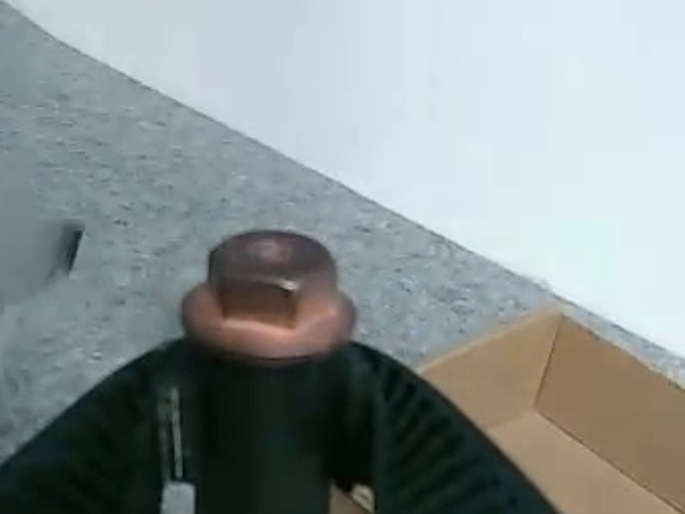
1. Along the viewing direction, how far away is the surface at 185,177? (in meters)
0.564 m
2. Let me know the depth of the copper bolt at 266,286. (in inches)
4.3 in
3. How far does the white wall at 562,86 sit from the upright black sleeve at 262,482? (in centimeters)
41.4 cm
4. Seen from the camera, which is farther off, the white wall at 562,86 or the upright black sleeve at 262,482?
the white wall
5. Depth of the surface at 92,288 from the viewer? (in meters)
0.425 m
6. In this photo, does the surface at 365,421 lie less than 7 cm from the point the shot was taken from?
no
